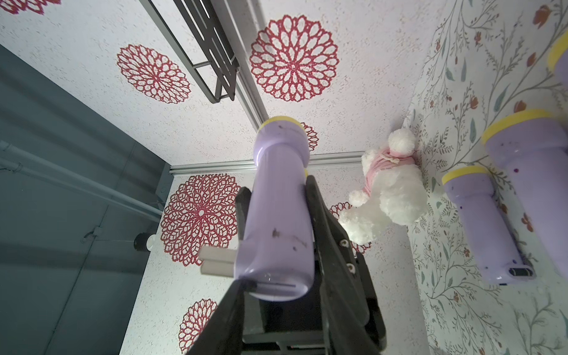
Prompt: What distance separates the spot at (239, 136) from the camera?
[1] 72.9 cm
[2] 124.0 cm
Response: 1

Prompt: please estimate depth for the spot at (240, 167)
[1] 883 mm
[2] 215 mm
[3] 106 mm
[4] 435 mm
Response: 1

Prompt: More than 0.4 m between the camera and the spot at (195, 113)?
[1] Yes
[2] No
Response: 1

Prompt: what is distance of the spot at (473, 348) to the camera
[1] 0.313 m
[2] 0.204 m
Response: 1

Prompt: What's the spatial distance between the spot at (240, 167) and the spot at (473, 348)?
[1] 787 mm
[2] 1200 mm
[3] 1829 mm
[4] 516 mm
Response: 1

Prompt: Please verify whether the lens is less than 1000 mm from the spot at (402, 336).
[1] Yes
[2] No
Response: 1

